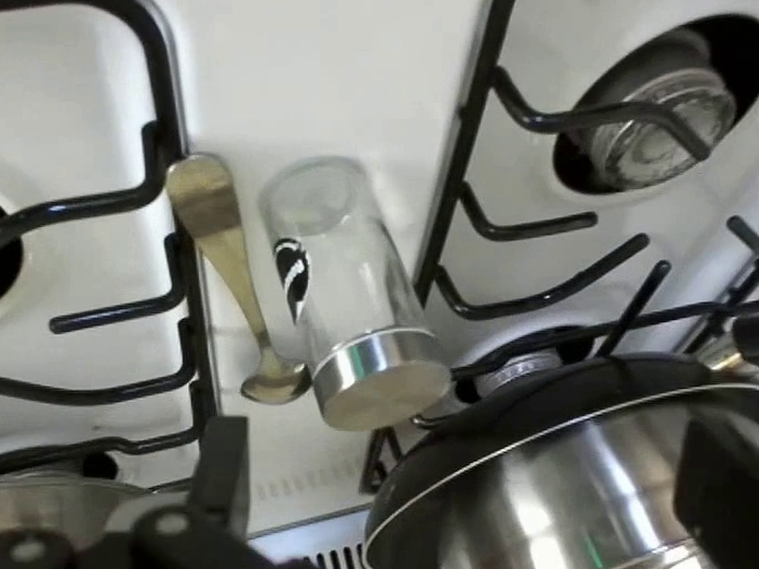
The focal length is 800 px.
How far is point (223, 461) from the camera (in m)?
0.14
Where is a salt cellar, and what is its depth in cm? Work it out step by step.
Pixel: (357, 289)
Opposite edges: (299, 163), (397, 423)
Size in the image = sqrt((397 - 299)**2 + (423 - 163)**2) = 278 px
True size ~ 10.1 cm
Depth = focal length * true size / size in the image = 800 * 10.1 / 278 = 29.1 cm
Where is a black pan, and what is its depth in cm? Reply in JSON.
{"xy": [553, 405], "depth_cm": 40.6}
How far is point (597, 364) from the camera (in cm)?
43.4
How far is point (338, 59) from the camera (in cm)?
25.8
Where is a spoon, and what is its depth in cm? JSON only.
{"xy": [233, 257], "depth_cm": 31.7}
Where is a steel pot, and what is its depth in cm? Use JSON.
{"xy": [532, 509], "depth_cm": 38.2}
